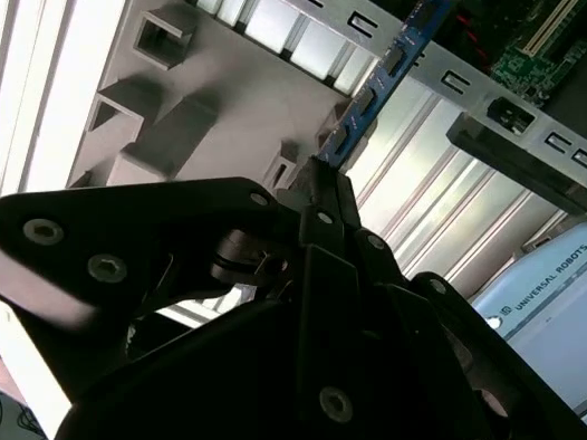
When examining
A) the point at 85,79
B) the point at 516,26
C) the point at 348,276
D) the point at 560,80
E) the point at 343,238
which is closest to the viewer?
the point at 348,276

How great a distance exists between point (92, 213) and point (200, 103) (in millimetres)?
288

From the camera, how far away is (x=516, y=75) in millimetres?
321

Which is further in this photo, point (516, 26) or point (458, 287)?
point (458, 287)

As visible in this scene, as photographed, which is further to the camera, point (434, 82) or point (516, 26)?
point (516, 26)

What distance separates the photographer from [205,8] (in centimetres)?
32.2

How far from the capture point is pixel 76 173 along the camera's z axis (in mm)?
393

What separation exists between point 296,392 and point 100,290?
0.112 ft

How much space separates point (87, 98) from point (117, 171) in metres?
0.164

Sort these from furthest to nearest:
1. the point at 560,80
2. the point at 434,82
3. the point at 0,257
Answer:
1. the point at 560,80
2. the point at 434,82
3. the point at 0,257

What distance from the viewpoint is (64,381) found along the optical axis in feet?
0.211

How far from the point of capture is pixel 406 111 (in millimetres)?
351

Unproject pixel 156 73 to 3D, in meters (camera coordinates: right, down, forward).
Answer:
(-0.107, -0.115, 0.343)

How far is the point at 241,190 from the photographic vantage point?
0.111 m

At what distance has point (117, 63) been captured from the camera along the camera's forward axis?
0.342 meters

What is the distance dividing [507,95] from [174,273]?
0.496 ft

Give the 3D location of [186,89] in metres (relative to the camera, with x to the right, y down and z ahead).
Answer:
(-0.084, -0.103, 0.348)

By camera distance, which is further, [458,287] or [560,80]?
[458,287]

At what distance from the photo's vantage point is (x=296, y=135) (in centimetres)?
36.2

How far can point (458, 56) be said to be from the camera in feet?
0.601

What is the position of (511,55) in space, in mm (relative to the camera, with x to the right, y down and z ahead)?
(156, -118, 314)

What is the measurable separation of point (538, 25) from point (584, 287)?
230 millimetres

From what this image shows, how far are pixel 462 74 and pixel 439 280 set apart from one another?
0.306 feet
